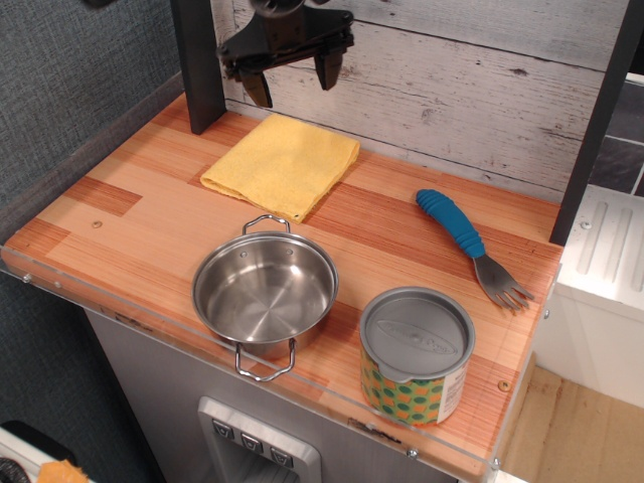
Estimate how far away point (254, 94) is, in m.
0.478
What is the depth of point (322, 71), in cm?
49.2
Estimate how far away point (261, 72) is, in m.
0.462
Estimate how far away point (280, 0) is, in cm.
39.4
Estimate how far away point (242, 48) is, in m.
0.444
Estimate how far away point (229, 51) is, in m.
0.443
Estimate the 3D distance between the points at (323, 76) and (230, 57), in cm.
8.6
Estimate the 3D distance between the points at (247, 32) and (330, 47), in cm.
6.3
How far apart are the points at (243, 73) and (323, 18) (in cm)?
7.2
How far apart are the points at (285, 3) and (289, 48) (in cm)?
4.9
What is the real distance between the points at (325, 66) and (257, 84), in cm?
5.4
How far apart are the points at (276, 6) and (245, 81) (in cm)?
7.4
